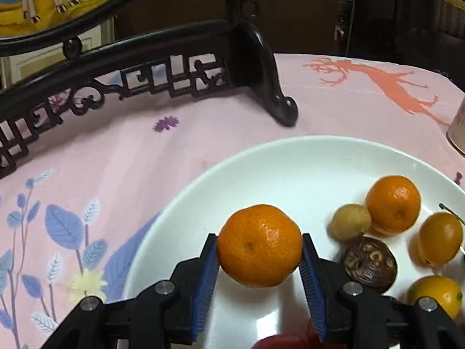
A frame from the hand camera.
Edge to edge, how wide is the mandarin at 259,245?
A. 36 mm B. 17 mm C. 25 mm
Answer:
A
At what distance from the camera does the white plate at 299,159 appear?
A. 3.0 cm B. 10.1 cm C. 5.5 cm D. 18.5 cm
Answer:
D
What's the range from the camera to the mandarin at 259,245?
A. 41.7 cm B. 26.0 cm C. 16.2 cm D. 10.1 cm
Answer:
D
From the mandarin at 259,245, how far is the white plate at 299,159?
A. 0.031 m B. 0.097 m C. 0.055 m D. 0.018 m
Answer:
B
